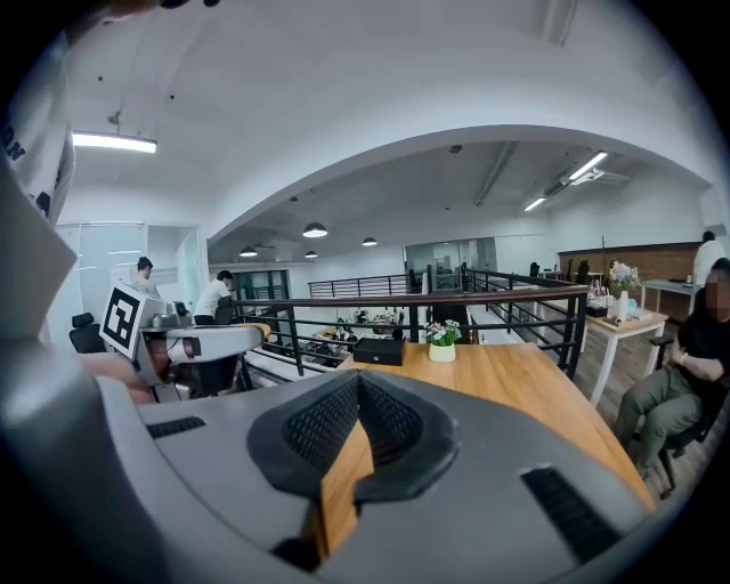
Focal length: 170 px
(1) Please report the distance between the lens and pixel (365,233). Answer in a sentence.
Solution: That's 6.91 metres.
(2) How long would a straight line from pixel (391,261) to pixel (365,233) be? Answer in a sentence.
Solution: They're about 1.61 metres apart.
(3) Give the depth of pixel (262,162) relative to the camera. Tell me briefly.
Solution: Somewhere near 1.70 metres.
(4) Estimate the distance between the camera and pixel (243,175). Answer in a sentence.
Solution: Its depth is about 1.91 metres.
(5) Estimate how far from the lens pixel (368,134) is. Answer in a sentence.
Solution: Its depth is about 1.12 metres.
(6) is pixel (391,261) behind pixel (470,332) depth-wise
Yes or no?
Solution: Yes.
